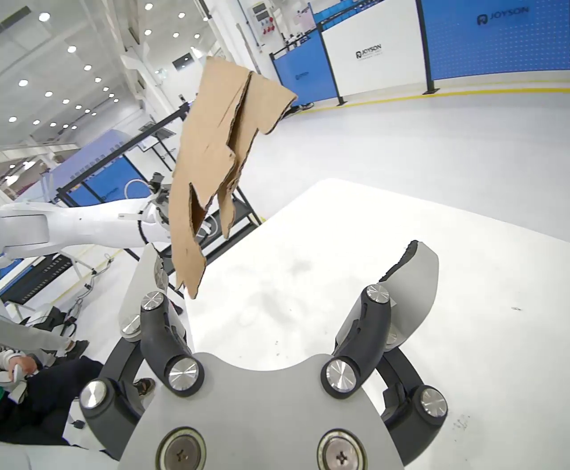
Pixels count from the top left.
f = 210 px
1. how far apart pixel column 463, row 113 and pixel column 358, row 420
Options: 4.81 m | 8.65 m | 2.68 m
2.68 m
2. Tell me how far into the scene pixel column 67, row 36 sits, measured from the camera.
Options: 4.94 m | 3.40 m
3.40 m
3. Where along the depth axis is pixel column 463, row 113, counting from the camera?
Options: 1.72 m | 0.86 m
1.72 m
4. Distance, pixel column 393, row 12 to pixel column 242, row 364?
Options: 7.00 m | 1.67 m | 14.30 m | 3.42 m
3.42 m
